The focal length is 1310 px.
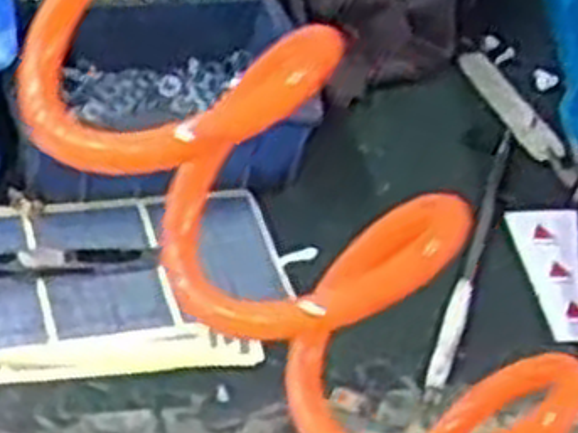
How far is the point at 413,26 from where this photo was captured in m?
0.724

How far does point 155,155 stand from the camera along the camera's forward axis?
26.2cm

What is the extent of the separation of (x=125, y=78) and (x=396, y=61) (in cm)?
14.9

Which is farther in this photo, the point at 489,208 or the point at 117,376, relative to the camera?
the point at 489,208

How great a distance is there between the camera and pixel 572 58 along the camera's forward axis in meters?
0.700

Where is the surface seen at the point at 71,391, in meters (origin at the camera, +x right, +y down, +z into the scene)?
(-0.089, 0.071, 0.538)

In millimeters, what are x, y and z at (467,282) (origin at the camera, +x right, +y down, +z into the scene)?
(81, 29, 608)

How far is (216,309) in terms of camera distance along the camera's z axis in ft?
0.962

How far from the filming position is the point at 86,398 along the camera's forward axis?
1.768ft

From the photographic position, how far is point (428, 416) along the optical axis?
22.14 inches

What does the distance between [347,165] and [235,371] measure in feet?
0.464

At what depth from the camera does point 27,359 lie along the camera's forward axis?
54.5 cm

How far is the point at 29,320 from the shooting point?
0.556 m

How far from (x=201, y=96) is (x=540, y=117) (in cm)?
18.0

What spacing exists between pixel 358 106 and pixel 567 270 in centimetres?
13.7

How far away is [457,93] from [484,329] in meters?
0.160

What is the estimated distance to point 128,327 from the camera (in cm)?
56.3

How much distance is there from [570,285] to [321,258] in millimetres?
117

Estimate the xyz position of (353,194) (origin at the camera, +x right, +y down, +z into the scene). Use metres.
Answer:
(0.031, -0.011, 0.647)
